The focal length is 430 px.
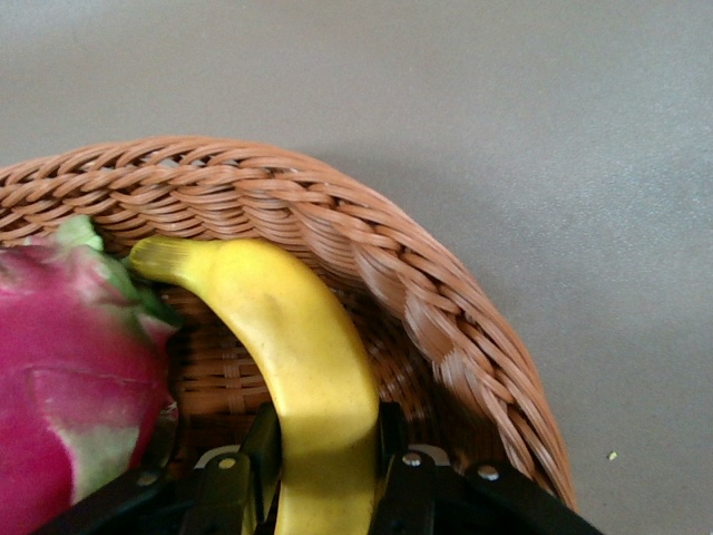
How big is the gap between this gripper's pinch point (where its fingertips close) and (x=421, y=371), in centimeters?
4.2

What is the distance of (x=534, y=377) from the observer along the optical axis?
0.115 meters

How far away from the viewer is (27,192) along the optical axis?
151 mm

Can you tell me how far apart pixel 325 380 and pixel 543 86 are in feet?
0.475

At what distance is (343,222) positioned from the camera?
12.4 centimetres

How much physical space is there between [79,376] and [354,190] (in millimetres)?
101

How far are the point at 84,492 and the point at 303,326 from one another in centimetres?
7.9

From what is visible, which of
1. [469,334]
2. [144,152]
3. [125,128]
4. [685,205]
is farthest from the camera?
[125,128]

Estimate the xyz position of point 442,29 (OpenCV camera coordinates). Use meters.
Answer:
(0.036, -0.103, 0.184)

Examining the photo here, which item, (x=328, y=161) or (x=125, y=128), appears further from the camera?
(x=125, y=128)

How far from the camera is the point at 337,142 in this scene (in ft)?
0.640

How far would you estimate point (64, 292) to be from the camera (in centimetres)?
13.9

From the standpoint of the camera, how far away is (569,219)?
174 mm

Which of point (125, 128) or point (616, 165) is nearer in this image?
point (616, 165)

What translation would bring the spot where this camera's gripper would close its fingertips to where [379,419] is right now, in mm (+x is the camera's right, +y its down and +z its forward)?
(18, -10, -21)

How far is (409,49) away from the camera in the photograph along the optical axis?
7.37 inches

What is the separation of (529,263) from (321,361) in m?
0.096

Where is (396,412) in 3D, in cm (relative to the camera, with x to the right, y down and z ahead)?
(1.3, 5.0, 15.0)

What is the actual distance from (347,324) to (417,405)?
52mm

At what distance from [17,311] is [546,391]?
19.1 cm

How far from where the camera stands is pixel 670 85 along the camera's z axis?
165mm

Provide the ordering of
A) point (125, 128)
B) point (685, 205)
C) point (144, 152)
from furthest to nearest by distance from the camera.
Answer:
point (125, 128)
point (685, 205)
point (144, 152)

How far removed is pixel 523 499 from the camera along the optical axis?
0.098 metres

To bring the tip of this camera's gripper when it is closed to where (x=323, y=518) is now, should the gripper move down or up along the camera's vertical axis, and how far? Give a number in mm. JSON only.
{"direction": "down", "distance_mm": 19}

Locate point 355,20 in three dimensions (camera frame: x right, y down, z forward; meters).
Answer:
(-0.001, -0.112, 0.192)

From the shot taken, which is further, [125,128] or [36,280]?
[125,128]

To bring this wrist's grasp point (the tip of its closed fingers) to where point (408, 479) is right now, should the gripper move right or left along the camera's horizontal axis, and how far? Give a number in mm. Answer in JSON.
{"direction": "right", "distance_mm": 23}
